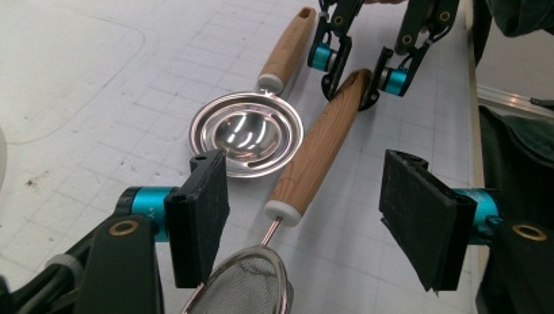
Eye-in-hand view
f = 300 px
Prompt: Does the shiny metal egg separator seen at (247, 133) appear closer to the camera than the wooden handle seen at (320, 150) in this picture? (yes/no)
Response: No.

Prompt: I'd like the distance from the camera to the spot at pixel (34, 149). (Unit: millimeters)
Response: 190 mm or so.

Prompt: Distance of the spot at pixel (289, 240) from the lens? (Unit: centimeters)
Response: 16.3 cm.

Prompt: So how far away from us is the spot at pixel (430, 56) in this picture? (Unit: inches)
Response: 10.4 in or so.

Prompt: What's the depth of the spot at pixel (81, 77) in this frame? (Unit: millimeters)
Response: The camera is 229 mm from the spot at pixel (81, 77).

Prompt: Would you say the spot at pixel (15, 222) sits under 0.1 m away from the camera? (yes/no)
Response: No.

